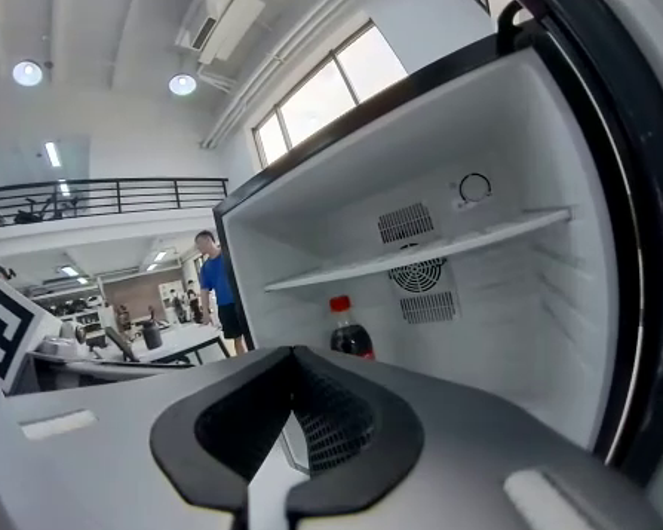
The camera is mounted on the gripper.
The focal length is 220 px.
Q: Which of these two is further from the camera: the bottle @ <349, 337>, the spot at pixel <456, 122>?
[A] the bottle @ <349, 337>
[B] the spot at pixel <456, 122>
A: [A]
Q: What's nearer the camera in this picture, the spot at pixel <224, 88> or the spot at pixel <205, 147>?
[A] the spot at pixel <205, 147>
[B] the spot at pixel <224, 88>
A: [B]
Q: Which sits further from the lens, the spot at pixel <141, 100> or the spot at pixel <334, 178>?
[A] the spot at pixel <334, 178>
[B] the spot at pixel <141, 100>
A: [B]
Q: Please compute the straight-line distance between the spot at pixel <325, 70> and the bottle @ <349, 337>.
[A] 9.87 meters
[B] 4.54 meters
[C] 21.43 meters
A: [B]
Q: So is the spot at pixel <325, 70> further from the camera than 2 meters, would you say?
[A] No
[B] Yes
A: [B]
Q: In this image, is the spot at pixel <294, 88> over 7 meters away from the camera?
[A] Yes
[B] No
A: [B]
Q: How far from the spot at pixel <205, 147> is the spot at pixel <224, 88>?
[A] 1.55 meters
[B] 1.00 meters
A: [A]
